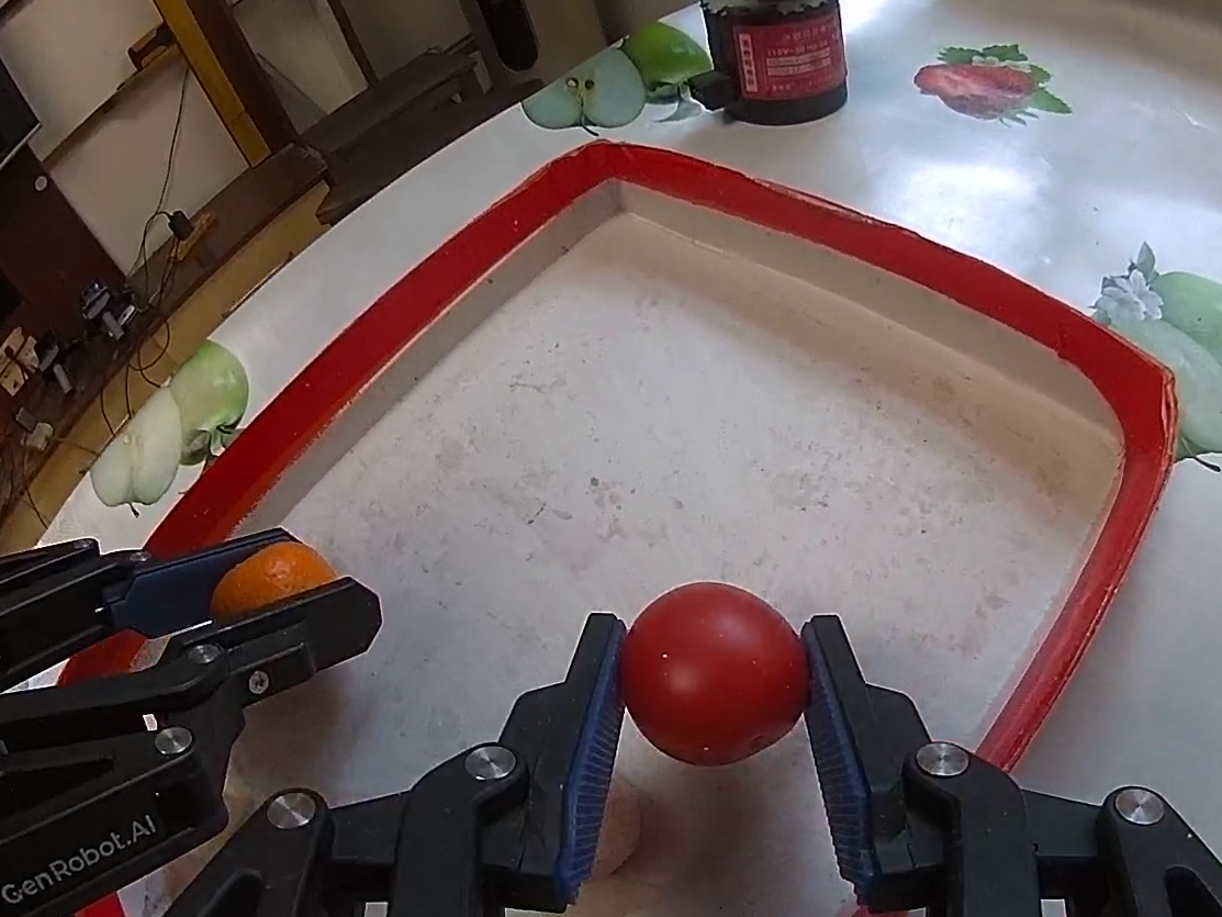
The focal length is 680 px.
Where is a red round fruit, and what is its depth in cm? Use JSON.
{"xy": [717, 677], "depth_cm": 10.3}
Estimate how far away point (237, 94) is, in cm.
128.5
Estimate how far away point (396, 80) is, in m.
1.233
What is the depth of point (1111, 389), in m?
0.141
